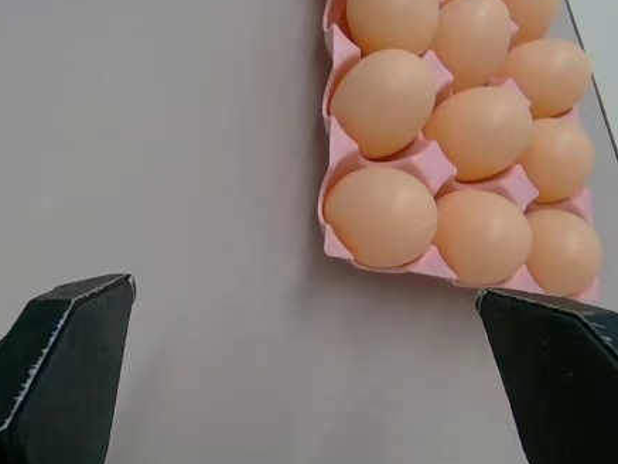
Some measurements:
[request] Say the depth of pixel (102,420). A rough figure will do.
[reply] ~0.08 metres
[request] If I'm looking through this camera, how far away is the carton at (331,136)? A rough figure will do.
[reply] ~0.22 metres
